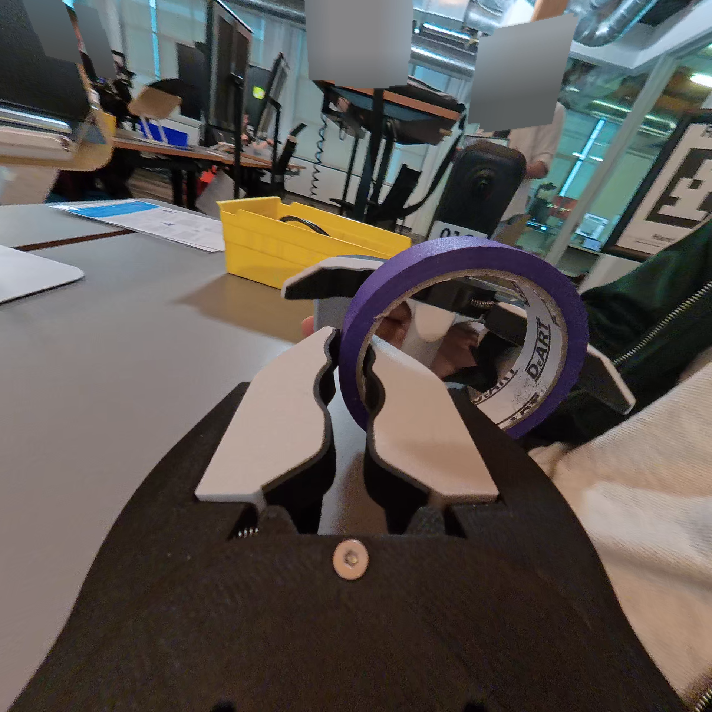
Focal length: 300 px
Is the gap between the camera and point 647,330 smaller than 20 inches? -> Yes.
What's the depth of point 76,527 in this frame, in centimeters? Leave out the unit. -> 15
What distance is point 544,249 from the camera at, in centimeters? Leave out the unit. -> 401
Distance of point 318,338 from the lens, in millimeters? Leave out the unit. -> 118
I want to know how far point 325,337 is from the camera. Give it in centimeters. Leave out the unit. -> 12
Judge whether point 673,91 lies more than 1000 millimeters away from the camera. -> Yes.
